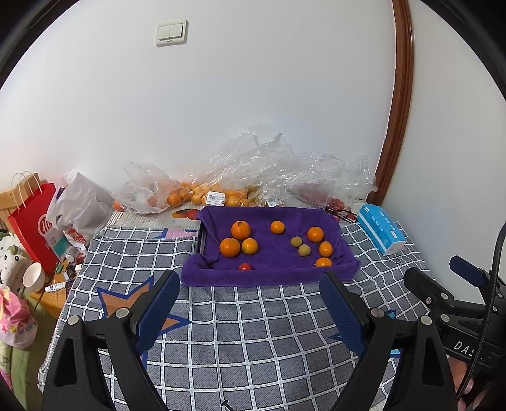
- Can I get the width of the orange seen at [229, 246] in mm? Roughly is fine. Spell it out.
- Forty-two millimetres
- Is it the orange seen at [229, 246] or the grey checked cloth that's farther from the camera?
- The orange
- Please tell me the depth of the purple towel as seen from the camera. Measure in mm. Roughly is fine. Spell it out.
- Three hundred ninety-four millimetres
